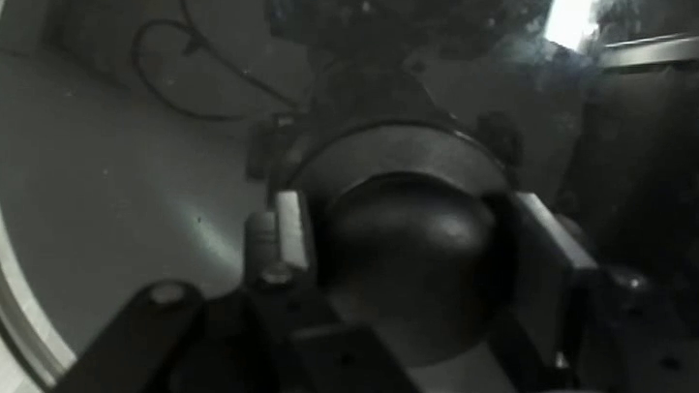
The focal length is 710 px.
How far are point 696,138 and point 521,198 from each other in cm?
6.8

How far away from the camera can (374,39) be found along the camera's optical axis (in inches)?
7.63

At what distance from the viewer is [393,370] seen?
9.7cm

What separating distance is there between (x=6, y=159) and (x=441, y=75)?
0.127m

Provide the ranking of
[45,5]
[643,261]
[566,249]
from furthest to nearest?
[643,261] → [45,5] → [566,249]

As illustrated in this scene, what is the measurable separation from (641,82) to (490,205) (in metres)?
0.068

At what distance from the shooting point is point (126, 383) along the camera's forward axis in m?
0.095

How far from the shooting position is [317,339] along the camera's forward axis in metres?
0.102

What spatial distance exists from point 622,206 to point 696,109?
32mm

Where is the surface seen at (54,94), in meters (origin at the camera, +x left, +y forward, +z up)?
(0.085, 0.195, 0.029)

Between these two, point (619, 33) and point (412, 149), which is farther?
point (619, 33)

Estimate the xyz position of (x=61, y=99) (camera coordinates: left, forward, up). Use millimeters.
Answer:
(83, 195, 28)

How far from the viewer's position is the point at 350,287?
0.152 metres

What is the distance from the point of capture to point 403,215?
0.150 metres

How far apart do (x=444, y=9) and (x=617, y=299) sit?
0.096 meters

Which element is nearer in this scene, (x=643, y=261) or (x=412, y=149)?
(x=412, y=149)

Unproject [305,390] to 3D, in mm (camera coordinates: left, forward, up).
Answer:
(6, 96, -26)

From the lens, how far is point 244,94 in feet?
0.645

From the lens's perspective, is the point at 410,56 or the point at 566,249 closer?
the point at 566,249

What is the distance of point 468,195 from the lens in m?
0.157

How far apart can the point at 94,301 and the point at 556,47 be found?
151 millimetres

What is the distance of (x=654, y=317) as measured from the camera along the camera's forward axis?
0.392 ft

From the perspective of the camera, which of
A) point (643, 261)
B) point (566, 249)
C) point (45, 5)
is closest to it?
point (566, 249)
